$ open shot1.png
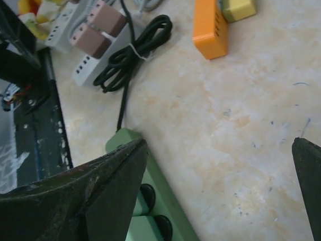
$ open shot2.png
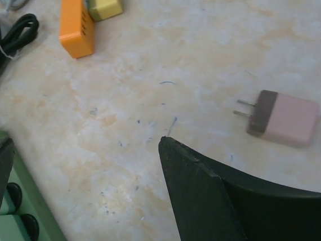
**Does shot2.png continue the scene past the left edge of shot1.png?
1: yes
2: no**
2

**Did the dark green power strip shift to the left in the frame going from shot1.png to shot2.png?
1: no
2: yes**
2

